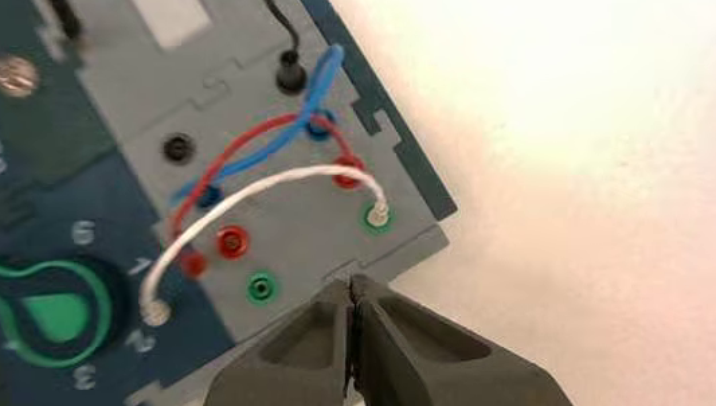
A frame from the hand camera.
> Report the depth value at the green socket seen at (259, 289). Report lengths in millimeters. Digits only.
232
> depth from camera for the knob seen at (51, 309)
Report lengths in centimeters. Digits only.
22.0
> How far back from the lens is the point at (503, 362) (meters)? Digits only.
0.090
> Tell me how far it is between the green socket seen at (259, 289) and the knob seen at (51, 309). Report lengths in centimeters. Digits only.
8.3
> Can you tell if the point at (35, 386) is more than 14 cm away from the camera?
Yes.
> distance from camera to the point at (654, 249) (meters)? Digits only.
0.302
